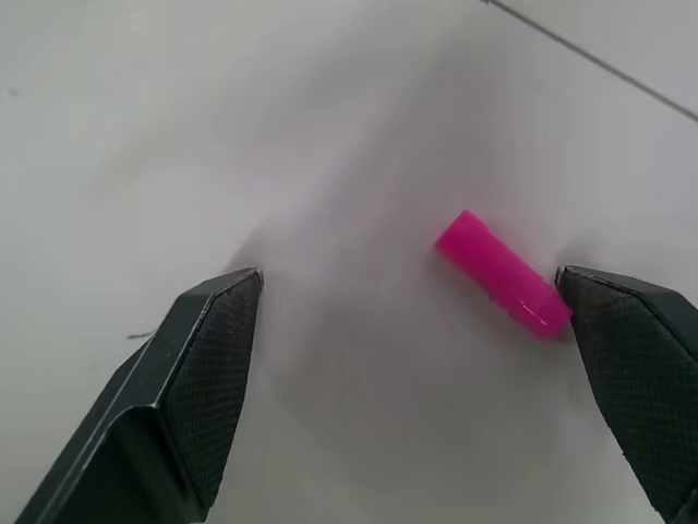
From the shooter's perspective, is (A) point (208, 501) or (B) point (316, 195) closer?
(A) point (208, 501)

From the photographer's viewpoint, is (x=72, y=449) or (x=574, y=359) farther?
(x=574, y=359)

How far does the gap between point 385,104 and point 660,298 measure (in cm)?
8.1

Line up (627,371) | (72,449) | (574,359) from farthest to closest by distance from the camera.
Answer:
(574,359)
(627,371)
(72,449)

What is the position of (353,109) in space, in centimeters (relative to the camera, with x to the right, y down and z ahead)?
(0.3, -4.2, 12.0)

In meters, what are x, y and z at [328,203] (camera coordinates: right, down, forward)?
(-0.004, -0.015, 0.113)

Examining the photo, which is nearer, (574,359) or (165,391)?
(165,391)

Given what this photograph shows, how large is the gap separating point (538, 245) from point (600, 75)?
0.198 feet

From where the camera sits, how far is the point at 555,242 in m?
0.111

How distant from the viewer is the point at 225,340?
77 mm

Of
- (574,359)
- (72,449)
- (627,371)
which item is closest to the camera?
(72,449)

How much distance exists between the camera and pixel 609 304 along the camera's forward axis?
0.265ft

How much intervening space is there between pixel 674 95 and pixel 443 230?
0.085 meters

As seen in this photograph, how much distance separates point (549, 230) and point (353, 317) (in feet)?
0.183

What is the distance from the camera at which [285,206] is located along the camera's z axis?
0.371 feet

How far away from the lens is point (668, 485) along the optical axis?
6.5cm

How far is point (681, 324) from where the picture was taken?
0.065 m

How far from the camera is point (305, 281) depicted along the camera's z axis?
111 millimetres

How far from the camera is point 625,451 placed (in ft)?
0.249

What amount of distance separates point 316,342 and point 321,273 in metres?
0.018

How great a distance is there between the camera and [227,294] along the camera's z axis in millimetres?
79

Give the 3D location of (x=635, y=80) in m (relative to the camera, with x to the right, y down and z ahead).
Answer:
(0.088, -0.054, 0.128)

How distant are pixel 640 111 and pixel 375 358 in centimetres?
10.6
